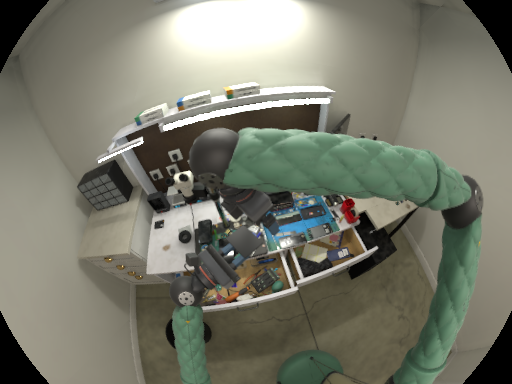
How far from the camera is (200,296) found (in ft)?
1.12

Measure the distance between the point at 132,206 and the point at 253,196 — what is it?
3.743 feet

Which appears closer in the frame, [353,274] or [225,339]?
[225,339]

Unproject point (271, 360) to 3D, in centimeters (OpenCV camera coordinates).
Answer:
(13.0, 141.1, 91.9)

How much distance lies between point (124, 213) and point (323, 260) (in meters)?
1.37

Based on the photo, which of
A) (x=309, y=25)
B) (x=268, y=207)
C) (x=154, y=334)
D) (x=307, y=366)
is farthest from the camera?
(x=154, y=334)

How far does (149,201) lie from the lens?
1023 millimetres

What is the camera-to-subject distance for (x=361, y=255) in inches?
31.85

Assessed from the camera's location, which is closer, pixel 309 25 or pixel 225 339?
pixel 309 25

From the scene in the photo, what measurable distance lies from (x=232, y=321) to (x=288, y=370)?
26.09 inches

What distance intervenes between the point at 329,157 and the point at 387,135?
1.89m

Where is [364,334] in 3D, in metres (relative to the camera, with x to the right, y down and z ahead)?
(0.988, 1.297, 0.927)

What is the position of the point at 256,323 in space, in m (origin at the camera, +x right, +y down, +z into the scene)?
(0.004, 1.146, 1.174)

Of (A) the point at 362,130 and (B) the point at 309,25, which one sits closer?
(B) the point at 309,25

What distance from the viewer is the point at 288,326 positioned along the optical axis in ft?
3.70

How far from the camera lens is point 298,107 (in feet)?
3.31

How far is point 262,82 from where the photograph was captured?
0.87 m

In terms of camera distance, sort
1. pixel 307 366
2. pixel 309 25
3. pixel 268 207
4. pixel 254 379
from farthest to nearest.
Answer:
pixel 254 379
pixel 307 366
pixel 309 25
pixel 268 207

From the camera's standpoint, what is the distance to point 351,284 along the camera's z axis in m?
1.30

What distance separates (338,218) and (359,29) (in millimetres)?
1337

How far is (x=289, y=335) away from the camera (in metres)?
1.07

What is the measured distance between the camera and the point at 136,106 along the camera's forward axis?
29.72 inches

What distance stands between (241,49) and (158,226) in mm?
1226
